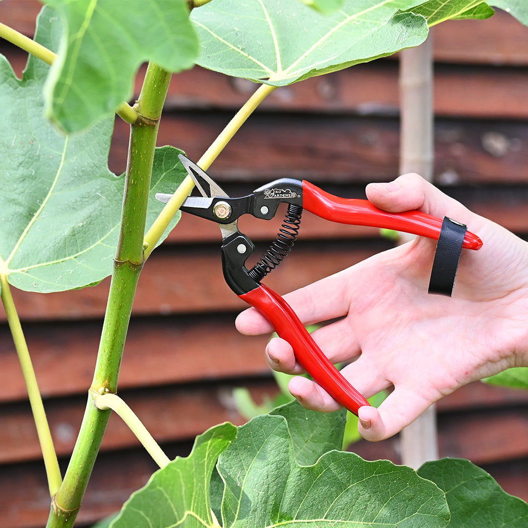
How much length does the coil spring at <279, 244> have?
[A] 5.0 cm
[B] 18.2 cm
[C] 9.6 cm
[A] 5.0 cm
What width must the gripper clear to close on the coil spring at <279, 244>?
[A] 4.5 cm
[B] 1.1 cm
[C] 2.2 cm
[B] 1.1 cm
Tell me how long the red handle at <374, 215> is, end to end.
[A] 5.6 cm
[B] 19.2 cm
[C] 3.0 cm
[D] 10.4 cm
[D] 10.4 cm
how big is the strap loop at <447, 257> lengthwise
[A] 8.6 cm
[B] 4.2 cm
[B] 4.2 cm
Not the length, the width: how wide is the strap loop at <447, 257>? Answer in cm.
1.4 cm.
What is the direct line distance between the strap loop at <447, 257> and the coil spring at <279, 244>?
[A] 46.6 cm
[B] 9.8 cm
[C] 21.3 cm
[B] 9.8 cm
